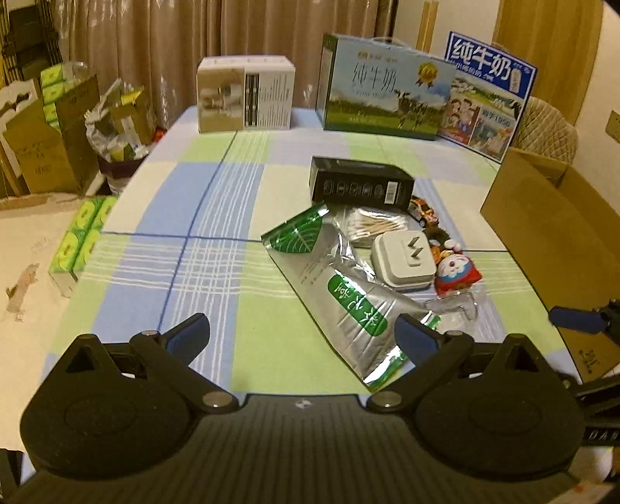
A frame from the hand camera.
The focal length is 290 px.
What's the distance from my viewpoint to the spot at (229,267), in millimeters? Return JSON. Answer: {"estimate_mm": 298}
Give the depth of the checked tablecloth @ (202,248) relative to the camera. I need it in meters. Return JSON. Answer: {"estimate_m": 0.313}
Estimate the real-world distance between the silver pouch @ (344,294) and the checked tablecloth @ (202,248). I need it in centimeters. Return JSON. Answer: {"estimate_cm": 17.1}
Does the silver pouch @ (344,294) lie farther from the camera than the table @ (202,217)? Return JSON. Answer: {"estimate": false}
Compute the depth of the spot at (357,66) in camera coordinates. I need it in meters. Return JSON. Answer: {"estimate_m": 0.466}
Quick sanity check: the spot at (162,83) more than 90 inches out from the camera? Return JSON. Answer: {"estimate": false}
